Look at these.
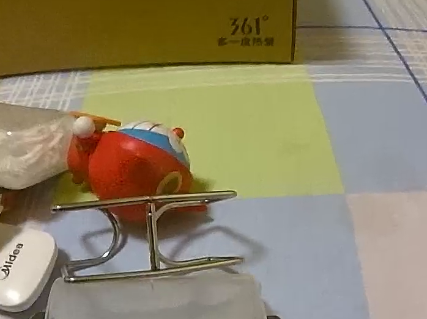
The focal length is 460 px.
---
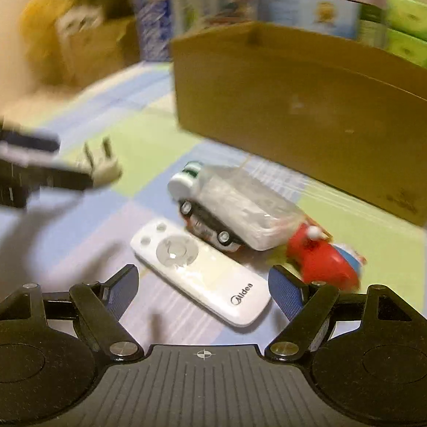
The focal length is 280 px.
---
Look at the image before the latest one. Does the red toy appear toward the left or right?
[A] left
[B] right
[A]
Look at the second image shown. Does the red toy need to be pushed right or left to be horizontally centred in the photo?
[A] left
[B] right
[A]
